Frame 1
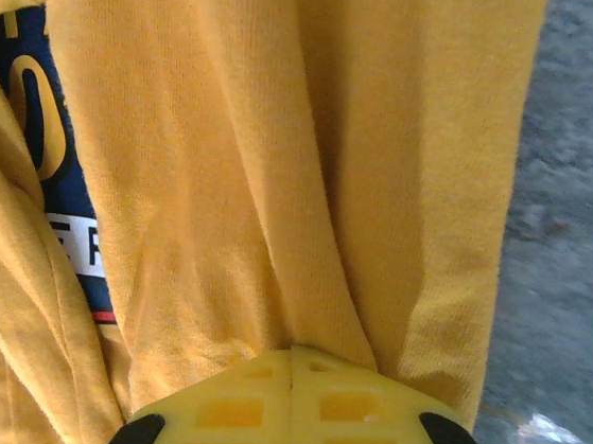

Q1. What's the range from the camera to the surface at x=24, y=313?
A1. about 134 mm

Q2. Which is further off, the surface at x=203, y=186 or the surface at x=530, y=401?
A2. the surface at x=203, y=186

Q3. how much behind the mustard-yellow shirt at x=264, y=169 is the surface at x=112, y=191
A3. about 30 mm

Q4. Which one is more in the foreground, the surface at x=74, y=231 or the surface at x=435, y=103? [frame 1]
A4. the surface at x=435, y=103

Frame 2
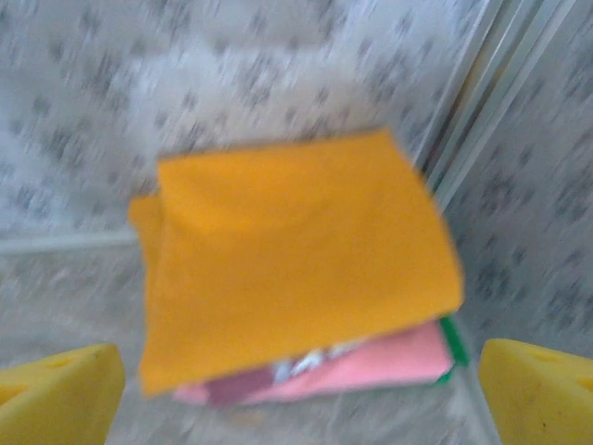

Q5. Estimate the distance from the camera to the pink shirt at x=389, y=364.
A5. about 288 mm

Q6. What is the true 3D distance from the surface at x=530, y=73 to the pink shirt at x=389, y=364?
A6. about 259 mm

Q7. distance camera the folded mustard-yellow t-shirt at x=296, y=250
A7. about 292 mm

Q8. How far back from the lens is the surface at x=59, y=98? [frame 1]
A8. about 117 mm

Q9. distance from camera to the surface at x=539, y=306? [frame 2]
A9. about 304 mm

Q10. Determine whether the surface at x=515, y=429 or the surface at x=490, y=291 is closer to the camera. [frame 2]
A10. the surface at x=515, y=429

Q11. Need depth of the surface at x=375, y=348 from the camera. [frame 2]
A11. about 290 mm

